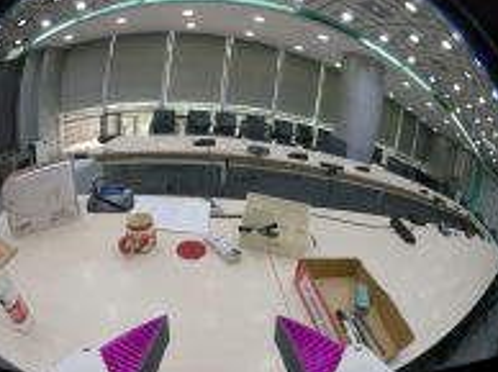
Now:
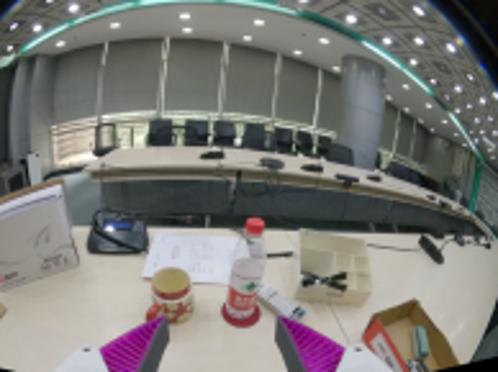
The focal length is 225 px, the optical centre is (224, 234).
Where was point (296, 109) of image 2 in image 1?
[297, 102]
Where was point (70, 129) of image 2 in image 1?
[77, 117]
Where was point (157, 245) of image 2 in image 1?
[140, 205]
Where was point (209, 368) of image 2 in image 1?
[157, 281]
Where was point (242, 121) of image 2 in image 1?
[243, 113]
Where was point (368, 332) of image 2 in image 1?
[297, 276]
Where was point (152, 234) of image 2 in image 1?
[137, 198]
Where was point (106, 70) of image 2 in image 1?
[113, 62]
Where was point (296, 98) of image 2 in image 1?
[297, 92]
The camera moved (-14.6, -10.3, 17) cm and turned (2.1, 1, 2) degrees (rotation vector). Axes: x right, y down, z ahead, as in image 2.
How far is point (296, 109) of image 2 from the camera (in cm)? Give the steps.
Match in image 1: (297, 102)
Lens distortion: too large to triangulate
Depth ≈ 506.1 cm
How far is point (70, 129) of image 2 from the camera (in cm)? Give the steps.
Match in image 1: (77, 117)
Lens distortion: too large to triangulate
Depth ≈ 372.0 cm
